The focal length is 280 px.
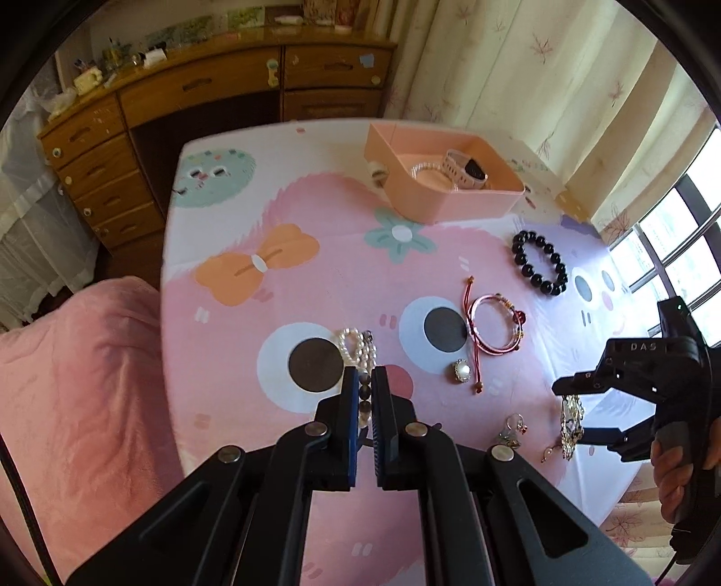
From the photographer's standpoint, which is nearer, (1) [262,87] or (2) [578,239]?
(2) [578,239]

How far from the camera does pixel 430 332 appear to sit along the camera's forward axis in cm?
22.5

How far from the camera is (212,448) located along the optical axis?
0.524 feet

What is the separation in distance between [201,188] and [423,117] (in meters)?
0.657

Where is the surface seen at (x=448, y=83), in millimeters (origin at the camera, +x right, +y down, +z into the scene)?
(214, -532, 479)

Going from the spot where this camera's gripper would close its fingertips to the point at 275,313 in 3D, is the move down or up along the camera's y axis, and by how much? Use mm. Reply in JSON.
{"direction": "up", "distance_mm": 29}

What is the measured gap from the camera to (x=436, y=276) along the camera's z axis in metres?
0.251

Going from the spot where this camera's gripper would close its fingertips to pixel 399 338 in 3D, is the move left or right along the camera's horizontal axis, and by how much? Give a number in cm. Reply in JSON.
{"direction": "right", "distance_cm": 3.2}

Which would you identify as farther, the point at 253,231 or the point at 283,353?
the point at 253,231

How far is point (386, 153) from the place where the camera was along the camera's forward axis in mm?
262

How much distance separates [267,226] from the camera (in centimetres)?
24.7

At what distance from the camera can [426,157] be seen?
33.7cm

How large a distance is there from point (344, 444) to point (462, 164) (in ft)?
1.243

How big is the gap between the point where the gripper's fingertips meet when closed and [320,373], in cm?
7.4

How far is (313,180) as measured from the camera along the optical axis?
0.283m

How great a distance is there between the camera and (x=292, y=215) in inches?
10.10

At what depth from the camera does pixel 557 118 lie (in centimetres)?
35.6

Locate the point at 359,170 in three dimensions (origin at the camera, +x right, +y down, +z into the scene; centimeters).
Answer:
(0.1, -16.1, 30.3)

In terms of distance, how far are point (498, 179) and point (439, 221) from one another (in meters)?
0.139

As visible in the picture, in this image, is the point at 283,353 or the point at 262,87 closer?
the point at 283,353

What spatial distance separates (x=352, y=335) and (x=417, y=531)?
165 millimetres

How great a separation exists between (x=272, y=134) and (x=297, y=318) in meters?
0.279

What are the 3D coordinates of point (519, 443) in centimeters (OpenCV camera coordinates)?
(14.0, 12.0, 19.1)

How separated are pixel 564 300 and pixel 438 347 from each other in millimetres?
197

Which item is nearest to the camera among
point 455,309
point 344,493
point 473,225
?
point 344,493

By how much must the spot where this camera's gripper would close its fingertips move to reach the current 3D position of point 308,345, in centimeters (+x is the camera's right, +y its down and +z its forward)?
(-3.8, -0.5, 7.4)

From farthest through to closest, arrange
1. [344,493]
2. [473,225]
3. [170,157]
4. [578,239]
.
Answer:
[170,157], [578,239], [473,225], [344,493]
